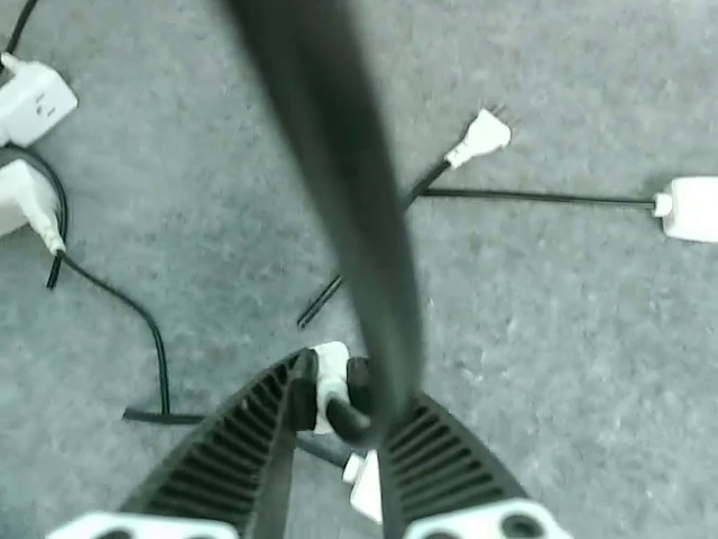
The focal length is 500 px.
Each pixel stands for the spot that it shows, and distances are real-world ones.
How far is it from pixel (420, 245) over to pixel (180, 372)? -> 5.8 inches.
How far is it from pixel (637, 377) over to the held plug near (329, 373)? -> 7.6 inches.
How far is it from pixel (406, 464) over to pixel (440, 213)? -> 8.4 inches.
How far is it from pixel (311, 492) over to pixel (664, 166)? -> 10.3 inches.
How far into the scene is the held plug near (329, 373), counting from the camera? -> 4.9 inches.
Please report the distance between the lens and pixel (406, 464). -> 3.6 inches.
